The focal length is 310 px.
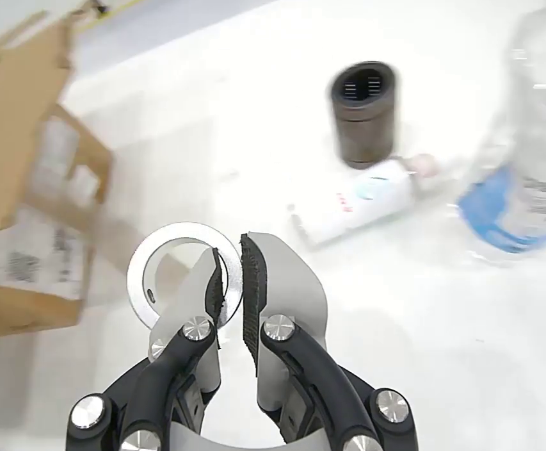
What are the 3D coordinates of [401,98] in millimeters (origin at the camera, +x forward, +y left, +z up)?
(317, -124, 125)

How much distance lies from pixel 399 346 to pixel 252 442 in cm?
12.6

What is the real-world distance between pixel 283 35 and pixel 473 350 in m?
0.432

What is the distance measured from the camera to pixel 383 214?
0.797 ft

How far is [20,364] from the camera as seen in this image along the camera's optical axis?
1.033 feet

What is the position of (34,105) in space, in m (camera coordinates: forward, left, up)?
(0.208, 0.166, 0.083)

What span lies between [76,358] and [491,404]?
14.06 inches

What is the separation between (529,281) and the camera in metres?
0.206

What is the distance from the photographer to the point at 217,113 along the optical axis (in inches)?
15.98

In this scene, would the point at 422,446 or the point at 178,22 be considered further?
the point at 178,22

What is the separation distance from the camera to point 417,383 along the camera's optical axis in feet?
0.647

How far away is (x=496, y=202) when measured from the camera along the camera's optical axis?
0.169m

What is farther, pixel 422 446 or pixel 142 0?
pixel 142 0

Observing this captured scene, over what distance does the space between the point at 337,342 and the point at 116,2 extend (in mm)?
3505

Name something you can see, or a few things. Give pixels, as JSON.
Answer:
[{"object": "flat metal ring", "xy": [183, 232]}]

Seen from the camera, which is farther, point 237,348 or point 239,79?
point 239,79

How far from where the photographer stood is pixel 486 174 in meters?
0.177

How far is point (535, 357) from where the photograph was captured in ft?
0.604
